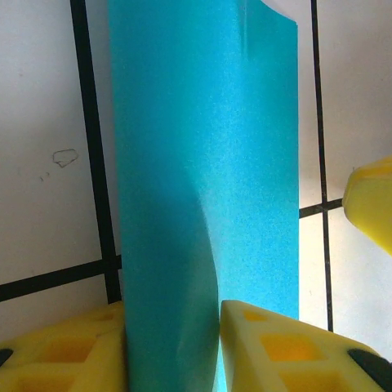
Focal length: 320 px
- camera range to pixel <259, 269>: 11.5 cm
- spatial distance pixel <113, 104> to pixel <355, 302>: 15.0 cm
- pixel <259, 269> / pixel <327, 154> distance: 6.4 cm
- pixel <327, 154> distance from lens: 14.6 cm
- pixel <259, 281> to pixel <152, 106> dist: 7.3 cm
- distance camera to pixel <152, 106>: 7.6 cm
